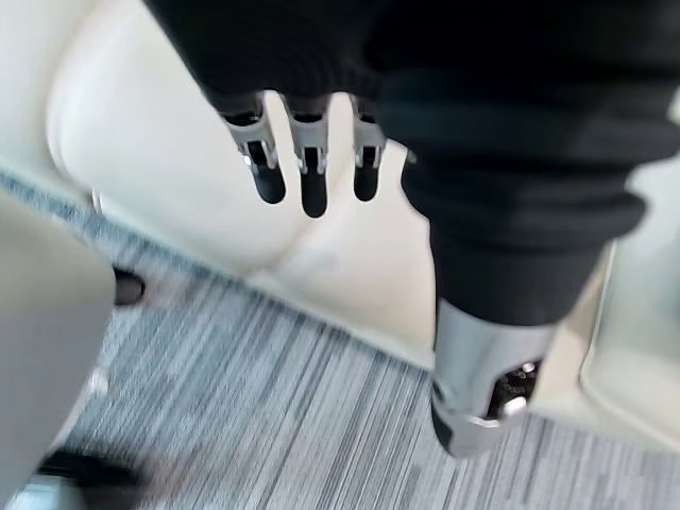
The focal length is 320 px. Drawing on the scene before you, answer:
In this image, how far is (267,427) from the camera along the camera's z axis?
608mm

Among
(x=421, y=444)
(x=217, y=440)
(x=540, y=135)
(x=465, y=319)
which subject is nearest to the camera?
(x=540, y=135)

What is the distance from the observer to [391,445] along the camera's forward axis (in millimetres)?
720

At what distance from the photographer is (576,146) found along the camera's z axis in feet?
0.155

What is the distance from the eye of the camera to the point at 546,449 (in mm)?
981

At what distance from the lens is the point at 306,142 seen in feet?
0.466

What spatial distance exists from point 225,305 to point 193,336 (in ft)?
0.240

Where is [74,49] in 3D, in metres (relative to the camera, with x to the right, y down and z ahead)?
(-0.152, -0.117, 0.177)

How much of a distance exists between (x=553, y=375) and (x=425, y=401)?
43.9 cm

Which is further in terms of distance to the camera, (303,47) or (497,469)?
(497,469)

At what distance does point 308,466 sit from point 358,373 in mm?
202

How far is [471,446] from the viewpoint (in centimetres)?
9.1

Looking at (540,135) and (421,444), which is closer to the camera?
(540,135)

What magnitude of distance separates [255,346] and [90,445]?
27.0 cm

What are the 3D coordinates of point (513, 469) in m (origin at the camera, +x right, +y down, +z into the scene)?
(0.455, 0.575, 0.898)

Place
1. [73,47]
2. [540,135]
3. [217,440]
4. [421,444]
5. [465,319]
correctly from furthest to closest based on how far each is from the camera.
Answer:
[421,444], [217,440], [73,47], [465,319], [540,135]

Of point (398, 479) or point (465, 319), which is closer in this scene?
point (465, 319)

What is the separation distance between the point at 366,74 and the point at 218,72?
33 millimetres

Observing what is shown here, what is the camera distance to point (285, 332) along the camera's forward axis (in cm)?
63.6

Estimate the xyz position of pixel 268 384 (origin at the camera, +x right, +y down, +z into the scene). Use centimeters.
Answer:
(-15.6, 23.2, 61.5)

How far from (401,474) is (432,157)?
0.839 m

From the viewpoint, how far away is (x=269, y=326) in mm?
623

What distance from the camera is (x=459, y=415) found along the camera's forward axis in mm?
85
